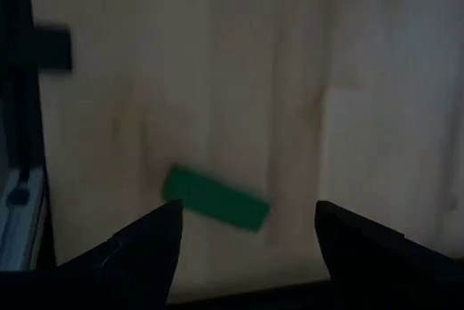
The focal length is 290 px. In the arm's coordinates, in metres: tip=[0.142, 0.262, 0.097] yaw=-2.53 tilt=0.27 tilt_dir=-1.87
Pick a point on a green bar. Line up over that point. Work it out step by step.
Green bar: at (216, 200)
Where the gripper would land: (207, 158)
Error right in the image ≈ 0.005 m
Error up in the image ≈ -0.029 m
Image right, in the arm's axes = (cos(yaw), sin(yaw)) = (cos(-2.53), sin(-2.53)) = (-0.819, -0.574)
Image up, in the arm's axes = (-sin(yaw), cos(yaw)) = (0.574, -0.819)
Move = error right × image right + error up × image up = 0.005 × (-0.819, -0.574) + (-0.029) × (0.574, -0.819) = (-0.021, 0.021) m
Target = tip + move = (0.142, 0.262) + (-0.021, 0.021) = (0.121, 0.283) m
Distance to move = √((-0.021)² + 0.021²) = 0.030 m
Already lined up (within 0.02 m)? 0.030 ≥ 0.02, so no
